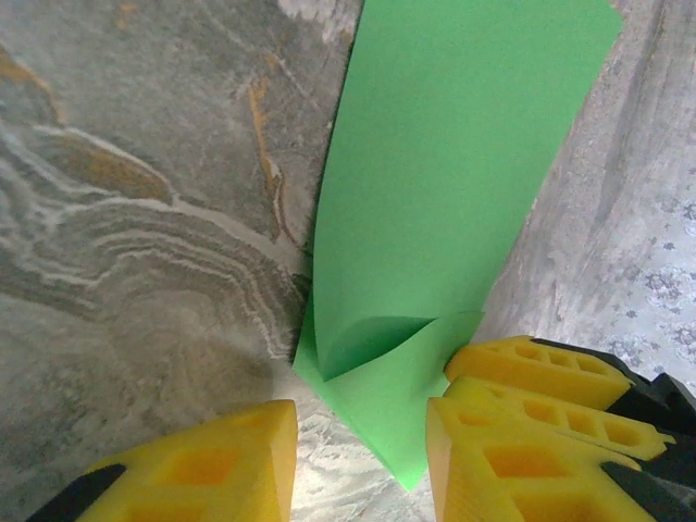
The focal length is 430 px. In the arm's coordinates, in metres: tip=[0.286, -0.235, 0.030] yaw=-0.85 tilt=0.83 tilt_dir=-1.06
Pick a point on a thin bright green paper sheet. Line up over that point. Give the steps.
Thin bright green paper sheet: pixel (464, 91)
Where the gripper would land: (308, 380)
Offset right in the picture: about 0.051 m
Offset up in the picture: about 0.058 m
Picture right, in the arm's axes = (cos(yaw), sin(yaw)) = (cos(-0.85), sin(-0.85)) = (0.660, -0.751)
Picture up, in the arm's axes = (-sin(yaw), cos(yaw)) = (0.751, 0.660)
Move = offset right * picture right + offset up * picture up = 0.051 * (0.660, -0.751) + 0.058 * (0.751, 0.660) = (0.077, 0.000) m
New position = tip + move = (0.286, -0.235) + (0.077, 0.000) = (0.363, -0.235) m
Length of the move = sqrt(0.077^2 + 0.000^2) = 0.077 m
Already lined up (within 0.02 m)? 0.077 >= 0.02, so no
